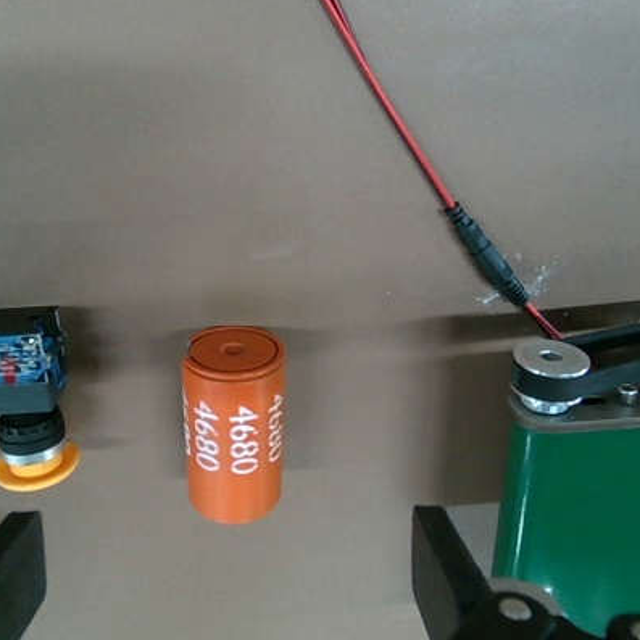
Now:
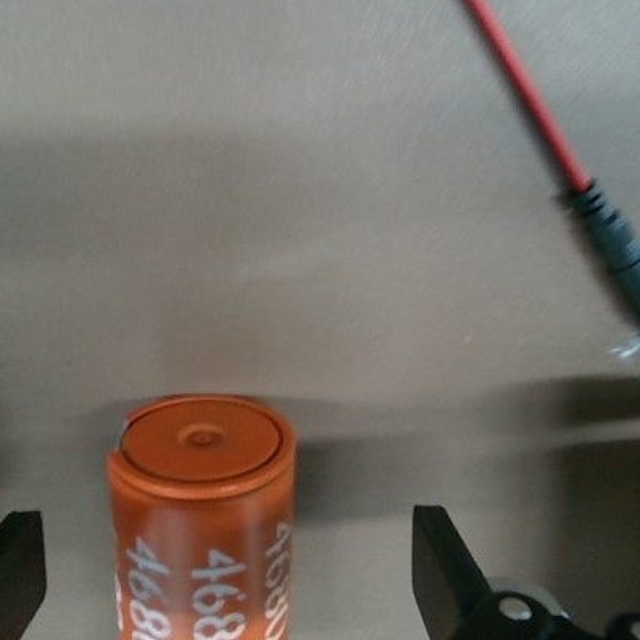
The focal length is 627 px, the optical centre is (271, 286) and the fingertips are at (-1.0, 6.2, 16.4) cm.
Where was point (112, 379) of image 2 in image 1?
[177, 317]
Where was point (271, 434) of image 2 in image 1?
[271, 347]
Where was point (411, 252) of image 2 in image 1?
[353, 243]
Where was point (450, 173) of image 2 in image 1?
[374, 199]
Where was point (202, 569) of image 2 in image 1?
[235, 417]
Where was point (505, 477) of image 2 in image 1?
[414, 375]
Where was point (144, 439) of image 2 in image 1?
[201, 350]
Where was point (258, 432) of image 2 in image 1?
[264, 346]
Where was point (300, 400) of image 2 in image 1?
[289, 329]
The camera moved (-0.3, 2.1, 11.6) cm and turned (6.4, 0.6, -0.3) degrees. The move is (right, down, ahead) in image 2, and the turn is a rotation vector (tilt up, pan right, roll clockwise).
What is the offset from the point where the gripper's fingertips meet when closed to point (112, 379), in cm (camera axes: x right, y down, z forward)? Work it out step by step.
Same point in image 1: (177, 317)
Lens distortion: small
Corrected for the turn = (177, 317) rotated by (-6.4, -0.6, 0.3) degrees = (169, 387)
Parallax in x = 169 − 112 = 57 px
Pixels from centre = 169 − 271 = -102 px
Depth = (focal length × move right − pixels from centre × move ahead) / parallax = (627 × (-0.3) − (-102) × 11.6) / 57 = (-188.1 − (-1183.2)) / 57 = 995.1 / 57 = 17.5 cm
Right of the camera = (x − centre x) × depth / focal length = (112 − 271) × 17.5 / 627 = -4.4 cm
Down from the camera = (y − centre y) × depth / focal length = (379 − 286) × 17.5 / 627 = 2.6 cm
Offset = (right, down, depth) − fingertips = (-4.4, 2.6, 17.5) − (-1.0, 6.2, 16.4) = (-3.4, -3.6, 1.1) cm
Between the fingers? no
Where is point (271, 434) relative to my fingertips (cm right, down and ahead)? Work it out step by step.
Same point in image 1: (271, 347)
Lens distortion: small
Corrected for the turn = (271, 347) rotated by (-6.4, -0.6, 0.3) degrees = (264, 419)
Parallax in y = 419 − 434 = -15 px
Pixels from centre = 419 − 286 = 133 px
Depth = (focal length × move down − pixels from centre × move ahead) / parallax = (627 × 2.1 − 133 × 11.6) / (-15) = (1316.7 − 1542.8) / (-15) = -226.1 / (-15) = 15.1 cm
Right of the camera = (x − centre x) × depth / focal length = (271 − 271) × 15.1 / 627 = 0.0 cm
Down from the camera = (y − centre y) × depth / focal length = (434 − 286) × 15.1 / 627 = 3.6 cm
Offset = (right, down, depth) − fingertips = (0.0, 3.6, 15.1) − (-1.0, 6.2, 16.4) = (1.0, -2.6, -1.3) cm
Between the fingers? no
